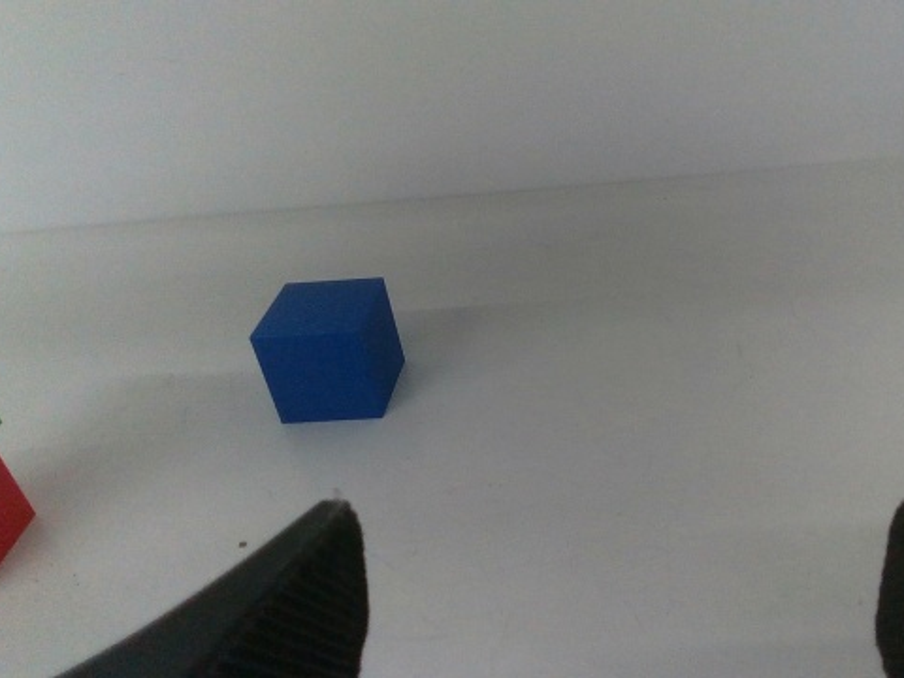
Quick check: width of the blue cube in cm?
7.5 centimetres
